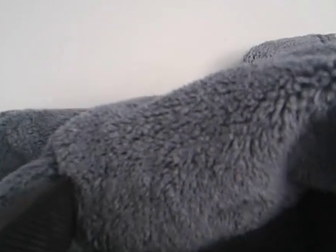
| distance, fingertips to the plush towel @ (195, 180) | 32mm. |
